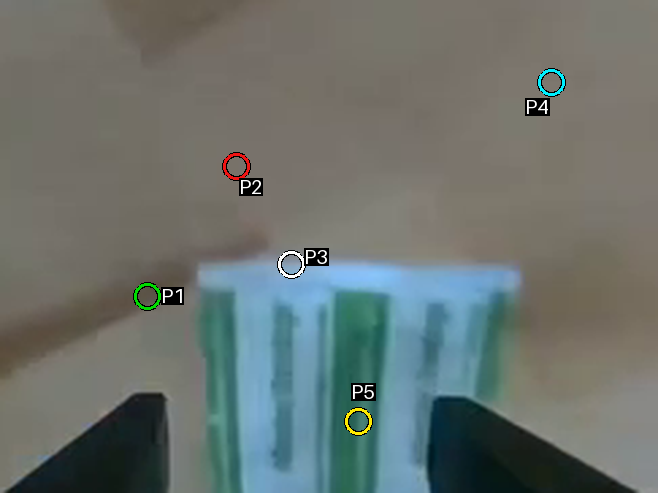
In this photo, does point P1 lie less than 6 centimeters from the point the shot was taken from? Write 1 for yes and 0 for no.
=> 0
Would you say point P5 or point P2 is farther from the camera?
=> Point P5
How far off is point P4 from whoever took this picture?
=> 11.0 centimeters
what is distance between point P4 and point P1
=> 5.9 centimeters
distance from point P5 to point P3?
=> 3.0 centimeters
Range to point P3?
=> 12.0 centimeters
